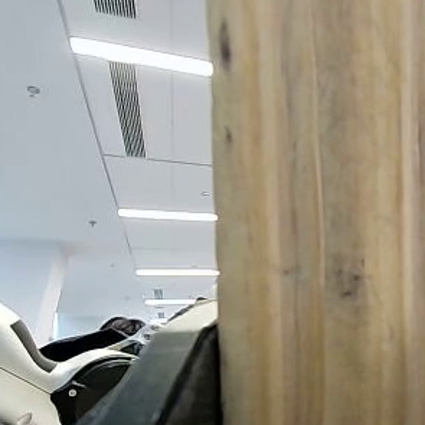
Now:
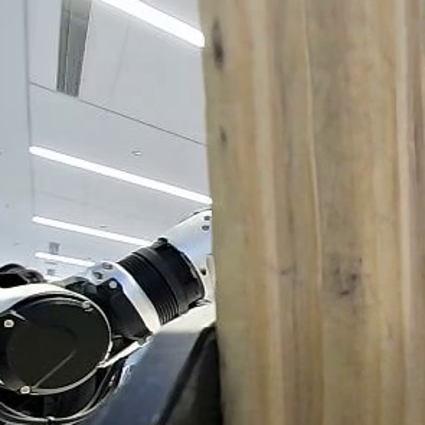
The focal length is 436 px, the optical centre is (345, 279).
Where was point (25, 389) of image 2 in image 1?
out of view
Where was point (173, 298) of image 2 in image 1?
hidden
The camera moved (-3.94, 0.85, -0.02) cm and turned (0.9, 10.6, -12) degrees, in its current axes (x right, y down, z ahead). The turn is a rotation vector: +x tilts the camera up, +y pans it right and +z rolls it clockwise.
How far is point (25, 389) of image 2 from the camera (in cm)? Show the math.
In image 1: out of view, so can't triangulate
Depth by eye ≈ 28.6 cm
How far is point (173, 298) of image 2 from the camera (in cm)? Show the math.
In image 1: hidden, so can't triangulate
Depth by eye ≈ 33.9 cm
